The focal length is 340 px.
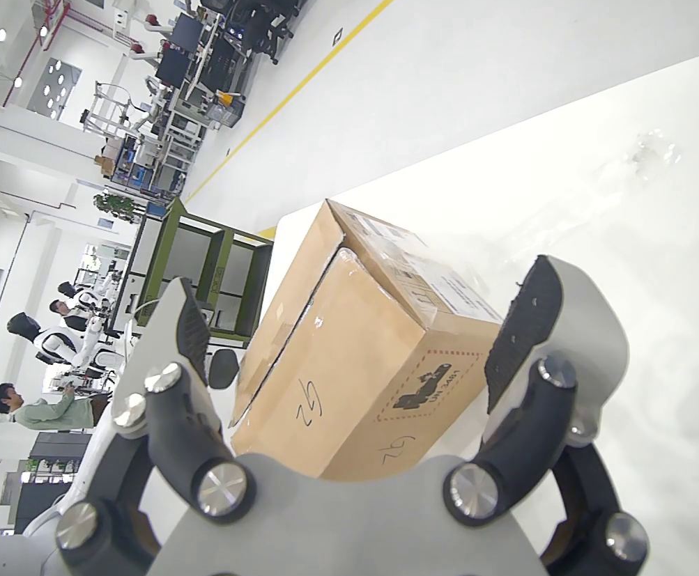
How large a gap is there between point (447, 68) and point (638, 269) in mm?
1479

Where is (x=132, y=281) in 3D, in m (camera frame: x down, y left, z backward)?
(-0.040, 1.237, -1.895)

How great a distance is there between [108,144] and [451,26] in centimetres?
557.0

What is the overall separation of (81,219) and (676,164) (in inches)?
288.99

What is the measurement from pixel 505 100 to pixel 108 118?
6.15m

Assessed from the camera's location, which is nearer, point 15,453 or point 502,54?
point 502,54

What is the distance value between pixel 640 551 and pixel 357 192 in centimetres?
65.6

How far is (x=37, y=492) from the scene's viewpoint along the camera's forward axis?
4332mm

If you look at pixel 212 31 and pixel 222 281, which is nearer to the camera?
pixel 222 281

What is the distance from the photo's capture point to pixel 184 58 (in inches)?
147.28

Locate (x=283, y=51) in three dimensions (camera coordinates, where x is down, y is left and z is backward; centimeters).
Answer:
(-251.6, 72.7, -328.3)

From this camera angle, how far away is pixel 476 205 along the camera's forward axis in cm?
43.2

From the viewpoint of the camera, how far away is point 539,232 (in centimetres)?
35.7

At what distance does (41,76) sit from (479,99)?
23.045 ft

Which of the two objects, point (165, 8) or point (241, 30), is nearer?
point (241, 30)

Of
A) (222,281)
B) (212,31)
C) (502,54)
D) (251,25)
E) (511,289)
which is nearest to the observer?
(511,289)

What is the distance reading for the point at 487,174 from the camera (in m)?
0.43

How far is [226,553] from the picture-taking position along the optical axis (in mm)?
53

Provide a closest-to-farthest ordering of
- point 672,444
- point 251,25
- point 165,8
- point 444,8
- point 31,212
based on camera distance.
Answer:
point 672,444 < point 444,8 < point 251,25 < point 165,8 < point 31,212

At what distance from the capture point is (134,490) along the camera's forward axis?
74 mm

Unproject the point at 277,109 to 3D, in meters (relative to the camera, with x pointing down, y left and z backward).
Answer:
(-1.689, 0.700, -3.009)

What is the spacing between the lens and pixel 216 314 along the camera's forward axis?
2.11m

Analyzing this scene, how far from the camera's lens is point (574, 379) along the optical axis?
0.225 ft
